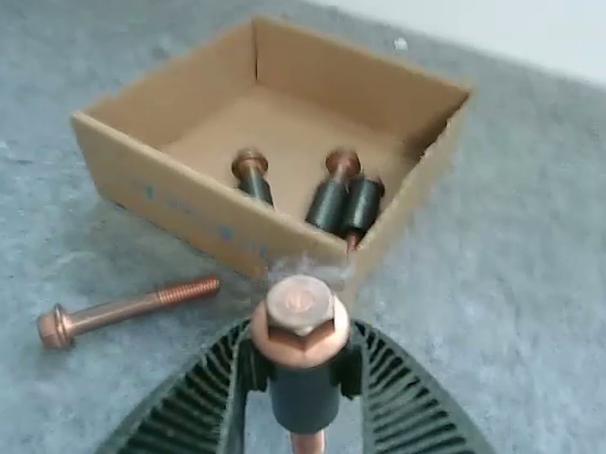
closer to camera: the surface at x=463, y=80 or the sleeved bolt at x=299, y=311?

The sleeved bolt at x=299, y=311

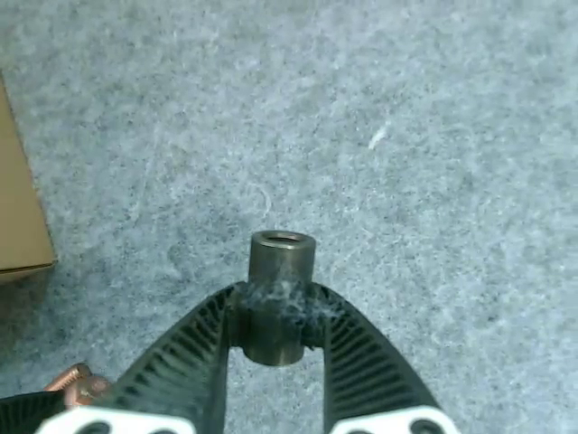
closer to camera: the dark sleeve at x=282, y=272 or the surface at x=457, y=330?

The dark sleeve at x=282, y=272

